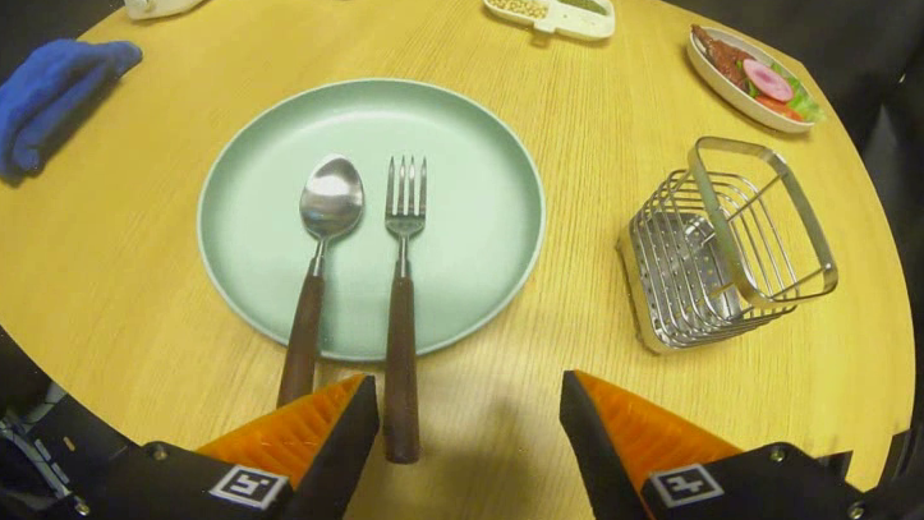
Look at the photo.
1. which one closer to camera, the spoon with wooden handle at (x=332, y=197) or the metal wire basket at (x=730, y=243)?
metal wire basket
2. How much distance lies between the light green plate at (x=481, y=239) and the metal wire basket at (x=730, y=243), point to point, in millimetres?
139
